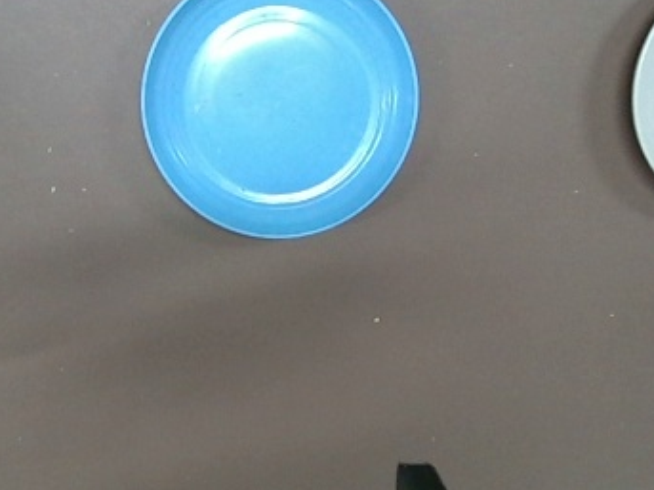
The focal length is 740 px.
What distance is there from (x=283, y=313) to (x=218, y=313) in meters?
0.051

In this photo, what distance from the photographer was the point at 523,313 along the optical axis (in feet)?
2.026

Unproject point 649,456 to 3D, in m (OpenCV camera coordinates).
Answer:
(0.265, 0.175, 0.667)

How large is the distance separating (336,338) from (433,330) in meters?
0.078

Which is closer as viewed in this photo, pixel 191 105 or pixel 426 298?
pixel 191 105

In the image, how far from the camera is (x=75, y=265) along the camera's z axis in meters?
0.546

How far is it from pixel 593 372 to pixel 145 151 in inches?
15.85

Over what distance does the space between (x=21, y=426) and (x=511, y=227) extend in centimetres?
41.6

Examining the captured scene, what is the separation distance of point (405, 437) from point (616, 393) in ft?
0.583

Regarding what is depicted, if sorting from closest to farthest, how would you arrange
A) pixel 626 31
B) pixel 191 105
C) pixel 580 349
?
1. pixel 191 105
2. pixel 626 31
3. pixel 580 349

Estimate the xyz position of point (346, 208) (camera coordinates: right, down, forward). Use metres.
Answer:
(0.013, -0.027, 0.554)

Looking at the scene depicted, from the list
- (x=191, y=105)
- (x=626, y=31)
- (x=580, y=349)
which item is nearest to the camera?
(x=191, y=105)

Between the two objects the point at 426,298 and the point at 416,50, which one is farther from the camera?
the point at 426,298

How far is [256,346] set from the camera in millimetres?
586

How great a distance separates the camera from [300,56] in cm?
53.0

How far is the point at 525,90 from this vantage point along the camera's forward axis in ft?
1.886

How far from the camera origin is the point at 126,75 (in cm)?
52.0

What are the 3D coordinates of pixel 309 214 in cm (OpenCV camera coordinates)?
(-1.4, -2.3, 55.4)

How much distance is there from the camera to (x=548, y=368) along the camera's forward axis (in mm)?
632

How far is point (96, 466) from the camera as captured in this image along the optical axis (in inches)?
23.09

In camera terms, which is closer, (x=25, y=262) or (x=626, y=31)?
(x=25, y=262)

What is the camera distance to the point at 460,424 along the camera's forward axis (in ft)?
2.070

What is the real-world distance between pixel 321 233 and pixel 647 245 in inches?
10.25
